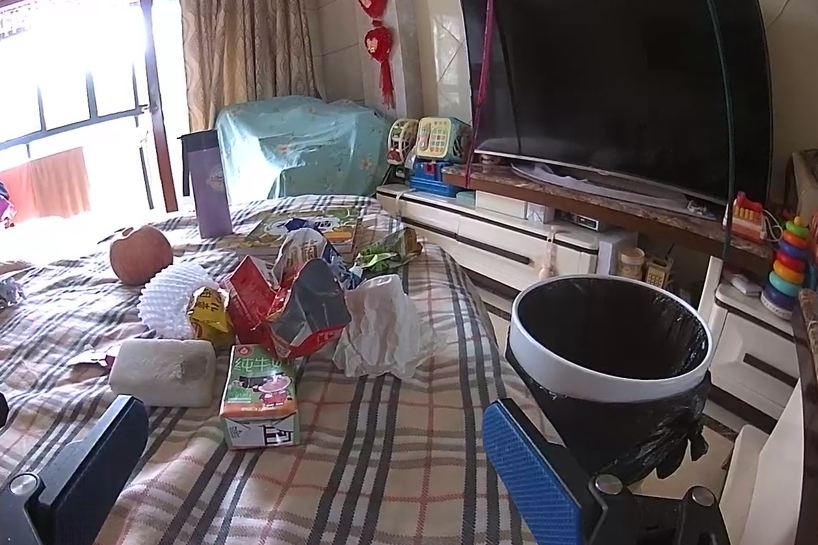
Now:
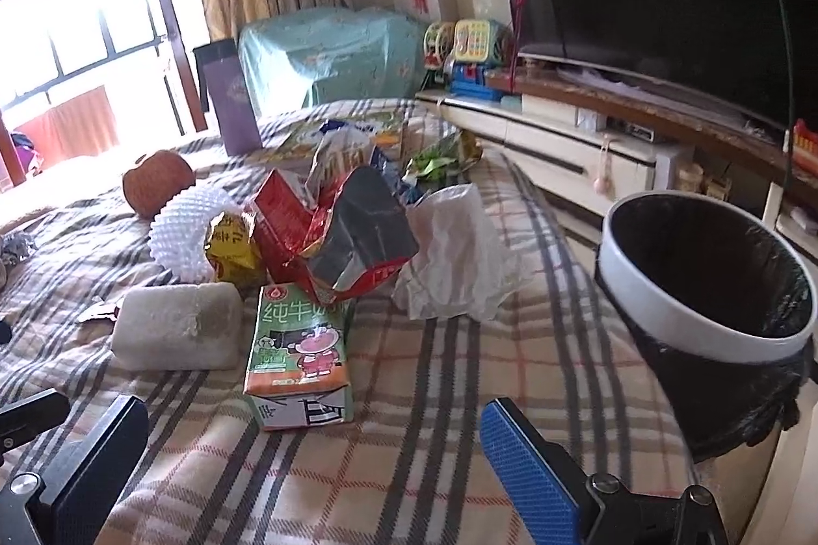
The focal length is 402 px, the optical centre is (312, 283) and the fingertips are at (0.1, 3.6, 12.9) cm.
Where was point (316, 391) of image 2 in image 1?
[273, 417]
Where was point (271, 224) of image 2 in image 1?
[242, 299]
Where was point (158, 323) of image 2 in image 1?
[149, 367]
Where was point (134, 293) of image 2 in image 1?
[128, 343]
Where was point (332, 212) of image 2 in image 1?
[290, 291]
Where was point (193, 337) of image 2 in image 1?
[178, 379]
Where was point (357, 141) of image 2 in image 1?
[313, 239]
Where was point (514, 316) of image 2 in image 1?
[430, 375]
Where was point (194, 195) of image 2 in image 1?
[179, 270]
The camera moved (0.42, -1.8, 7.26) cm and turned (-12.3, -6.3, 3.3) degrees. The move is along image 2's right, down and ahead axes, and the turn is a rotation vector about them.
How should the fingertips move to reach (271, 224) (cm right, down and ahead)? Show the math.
In image 1: (242, 299)
Lens distortion: small
Corrected for the turn = (242, 299) rotated by (12.3, 6.3, -3.3) degrees = (285, 215)
Shift in x = 285 - 271 = 14 px
Pixels from centre = 285 - 312 = -27 px
Depth = (focal length · move right - pixels from centre · move ahead) / shift = (402 · 0.42 - (-27) · 7.26) / 14 = (168.84 - (-196.02)) / 14 = 364.86 / 14 = 26.1 cm
Right of the camera = (x - centre x) · depth / focal length = (271 - 312) · 26.1 / 402 = -2.7 cm
Down from the camera = (y - centre y) · depth / focal length = (224 - 283) · 26.1 / 402 = -3.8 cm
From the fingertips = (right, down, depth) - fingertips = (-2.7, -3.8, 26.1) - (0.1, 3.6, 12.9) = (-2.8, -7.4, 13.2) cm
Between the fingers? no
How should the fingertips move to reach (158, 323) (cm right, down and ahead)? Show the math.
In image 1: (149, 367)
Lens distortion: too large to triangulate
Estimated depth ≈ 22.9 cm
Right of the camera ≈ -9.2 cm
Down from the camera ≈ 2.4 cm
From the fingertips = (right, down, depth) - fingertips = (-9.2, 2.4, 22.9) - (0.1, 3.6, 12.9) = (-9.3, -1.2, 10.0) cm
Between the fingers? no
